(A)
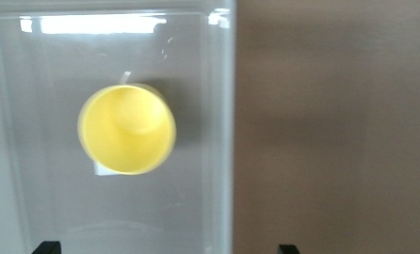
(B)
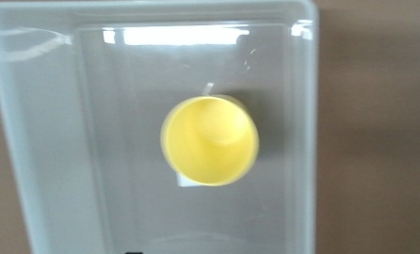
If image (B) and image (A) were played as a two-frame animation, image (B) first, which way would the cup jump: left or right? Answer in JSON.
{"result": "left"}
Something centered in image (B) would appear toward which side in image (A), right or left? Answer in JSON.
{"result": "left"}
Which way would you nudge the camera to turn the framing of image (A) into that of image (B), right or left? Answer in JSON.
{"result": "left"}
